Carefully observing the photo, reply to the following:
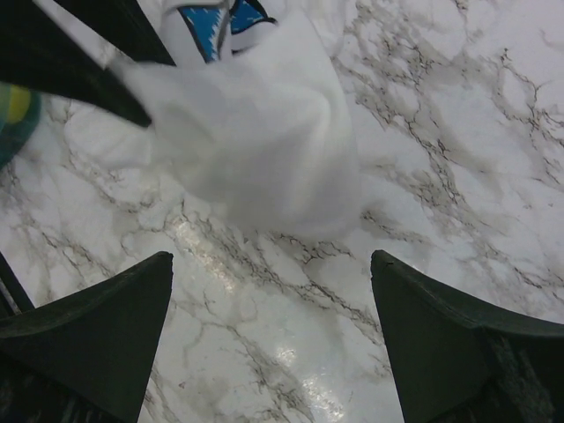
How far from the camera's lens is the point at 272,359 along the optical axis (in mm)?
381

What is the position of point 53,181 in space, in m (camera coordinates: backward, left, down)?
(-0.458, 0.309, -0.042)

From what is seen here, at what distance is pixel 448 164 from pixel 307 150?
0.25 meters

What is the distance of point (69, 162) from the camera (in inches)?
17.96

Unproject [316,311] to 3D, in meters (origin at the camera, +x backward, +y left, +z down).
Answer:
(-0.377, -0.035, 0.107)

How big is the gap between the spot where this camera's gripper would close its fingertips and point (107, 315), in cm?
7.0

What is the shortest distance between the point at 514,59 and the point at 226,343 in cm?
44.1

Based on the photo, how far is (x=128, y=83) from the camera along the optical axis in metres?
0.15

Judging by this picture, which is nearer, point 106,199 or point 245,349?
point 245,349

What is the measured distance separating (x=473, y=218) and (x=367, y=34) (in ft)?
0.78

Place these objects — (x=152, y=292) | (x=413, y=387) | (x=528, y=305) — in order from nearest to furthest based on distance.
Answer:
(x=413, y=387)
(x=152, y=292)
(x=528, y=305)

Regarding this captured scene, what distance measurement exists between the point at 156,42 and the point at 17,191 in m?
0.44

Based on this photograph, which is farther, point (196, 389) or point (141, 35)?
point (196, 389)

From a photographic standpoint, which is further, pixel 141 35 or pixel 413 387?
pixel 141 35

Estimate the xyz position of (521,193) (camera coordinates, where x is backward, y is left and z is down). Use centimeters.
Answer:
(-34.9, -24.2, -2.0)

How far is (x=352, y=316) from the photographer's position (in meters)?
0.37

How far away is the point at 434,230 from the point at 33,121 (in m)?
0.53

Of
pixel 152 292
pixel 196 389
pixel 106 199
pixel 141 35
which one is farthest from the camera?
pixel 106 199

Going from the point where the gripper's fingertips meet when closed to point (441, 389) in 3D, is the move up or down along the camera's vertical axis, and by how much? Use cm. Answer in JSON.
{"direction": "down", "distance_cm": 2.3}

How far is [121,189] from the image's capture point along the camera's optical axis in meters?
0.44

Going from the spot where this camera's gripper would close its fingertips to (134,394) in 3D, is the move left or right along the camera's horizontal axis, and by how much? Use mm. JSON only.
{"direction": "left", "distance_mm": 42}

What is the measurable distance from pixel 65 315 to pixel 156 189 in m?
0.37

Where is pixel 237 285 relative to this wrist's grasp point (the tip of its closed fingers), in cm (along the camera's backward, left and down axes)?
(-24.7, 4.8, 6.3)

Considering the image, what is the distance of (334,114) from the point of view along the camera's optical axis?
169 millimetres

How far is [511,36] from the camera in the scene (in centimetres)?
36.6

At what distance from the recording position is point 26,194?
46.5 cm

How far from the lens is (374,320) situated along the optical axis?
36.5 cm
